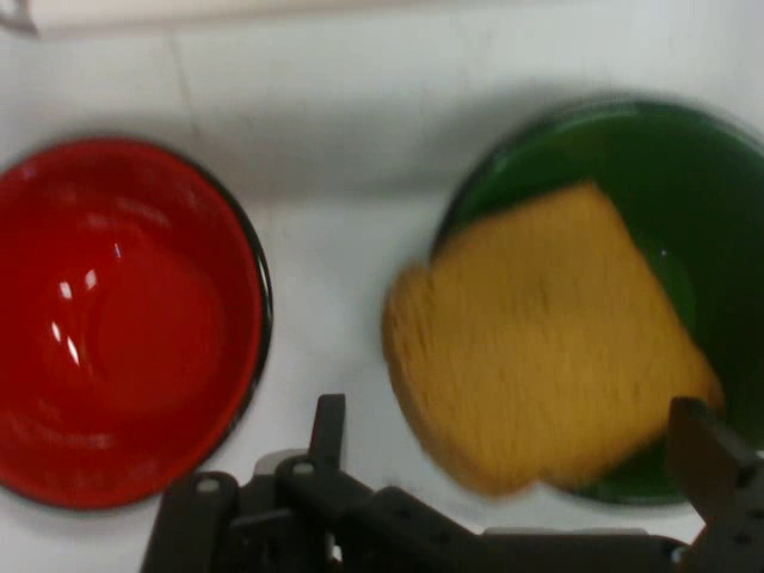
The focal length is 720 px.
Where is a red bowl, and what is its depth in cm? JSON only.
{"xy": [136, 289], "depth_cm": 36.4}
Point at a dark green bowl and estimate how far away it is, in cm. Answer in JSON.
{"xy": [681, 172], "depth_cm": 30.3}
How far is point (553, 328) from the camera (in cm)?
28.2
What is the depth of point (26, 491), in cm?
30.6
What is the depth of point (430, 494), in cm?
34.0
